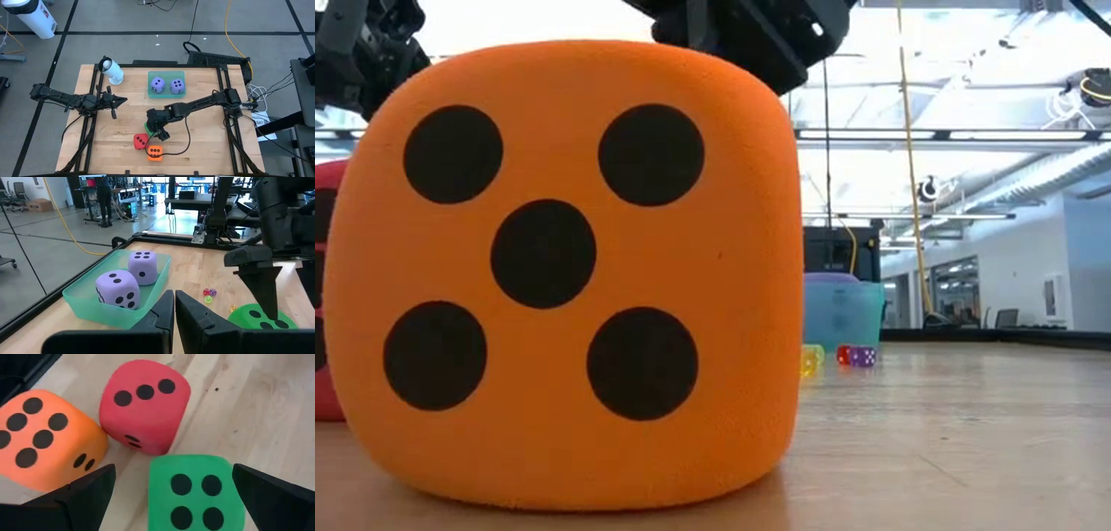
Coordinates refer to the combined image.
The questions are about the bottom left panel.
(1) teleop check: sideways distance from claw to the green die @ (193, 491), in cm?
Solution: 1.6 cm to the right
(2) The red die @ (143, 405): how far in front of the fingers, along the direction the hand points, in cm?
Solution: 3.9 cm
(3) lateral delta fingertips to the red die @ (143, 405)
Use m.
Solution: 0.023 m to the left
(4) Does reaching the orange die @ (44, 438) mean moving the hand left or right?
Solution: left
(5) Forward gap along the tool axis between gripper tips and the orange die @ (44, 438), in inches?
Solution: 0.8 in
